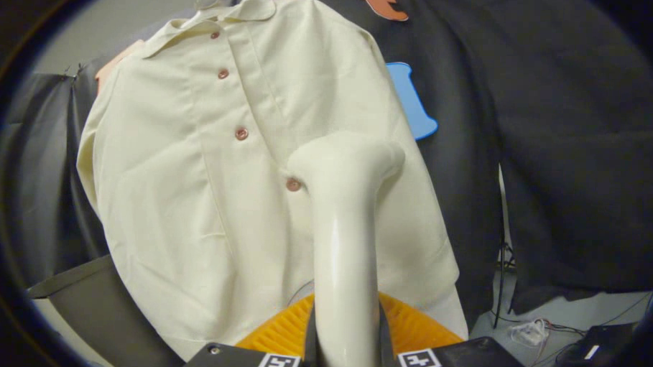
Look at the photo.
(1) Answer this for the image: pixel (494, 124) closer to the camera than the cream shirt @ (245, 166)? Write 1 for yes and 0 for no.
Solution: 0
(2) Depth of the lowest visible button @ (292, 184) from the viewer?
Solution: Approximately 23.9 cm.
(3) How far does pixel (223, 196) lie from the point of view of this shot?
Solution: Approximately 22.5 cm.
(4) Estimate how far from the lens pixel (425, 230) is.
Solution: Approximately 23.9 cm.
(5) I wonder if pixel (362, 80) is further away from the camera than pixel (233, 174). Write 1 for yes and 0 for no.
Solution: 1
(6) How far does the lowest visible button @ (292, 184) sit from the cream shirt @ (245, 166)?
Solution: Approximately 5.4 cm.
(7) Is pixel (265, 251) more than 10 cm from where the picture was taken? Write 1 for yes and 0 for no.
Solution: 1
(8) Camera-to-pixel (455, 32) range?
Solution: Approximately 65.2 cm.
